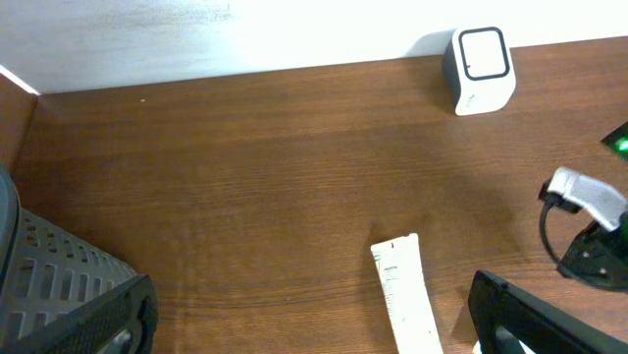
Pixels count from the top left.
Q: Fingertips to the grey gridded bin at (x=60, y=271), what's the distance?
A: 30 cm
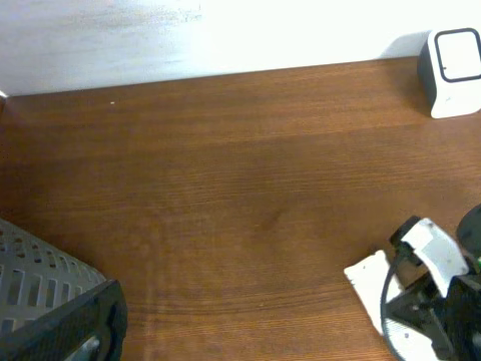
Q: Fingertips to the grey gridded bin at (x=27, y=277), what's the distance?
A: 30 cm
